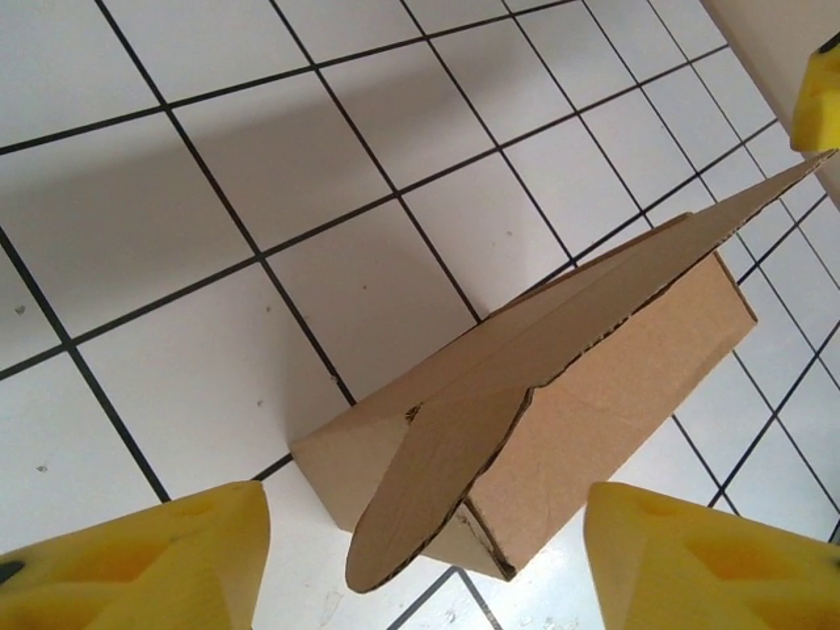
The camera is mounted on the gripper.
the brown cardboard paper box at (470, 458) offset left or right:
right: 8 mm
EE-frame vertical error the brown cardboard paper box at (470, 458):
up: 8 mm
